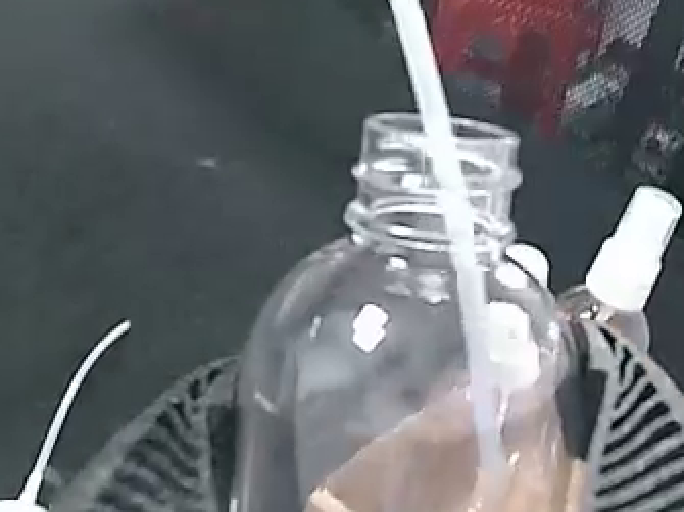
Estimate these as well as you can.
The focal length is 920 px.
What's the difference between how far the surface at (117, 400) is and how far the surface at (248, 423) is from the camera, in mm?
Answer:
262 millimeters
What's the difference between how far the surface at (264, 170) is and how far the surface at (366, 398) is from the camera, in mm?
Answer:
387 millimeters
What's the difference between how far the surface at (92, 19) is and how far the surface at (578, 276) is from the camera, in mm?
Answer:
112 millimeters
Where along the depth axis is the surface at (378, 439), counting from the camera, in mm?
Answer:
108 millimeters
